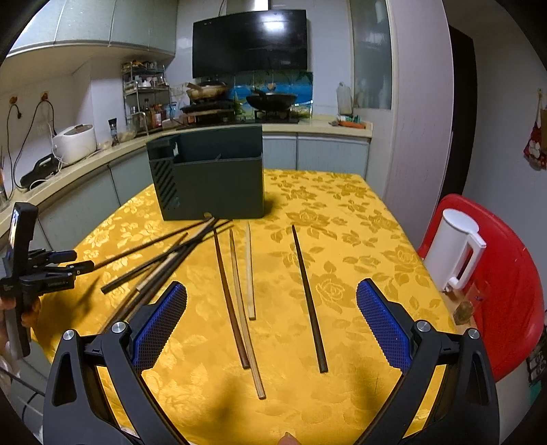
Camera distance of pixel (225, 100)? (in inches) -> 47.5 in, roughly.
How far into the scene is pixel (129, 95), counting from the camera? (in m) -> 1.029 m from the camera.
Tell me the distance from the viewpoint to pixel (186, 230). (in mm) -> Around 360 mm.
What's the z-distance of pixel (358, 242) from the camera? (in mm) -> Approximately 323 mm.
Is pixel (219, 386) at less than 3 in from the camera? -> no
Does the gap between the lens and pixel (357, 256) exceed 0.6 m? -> no
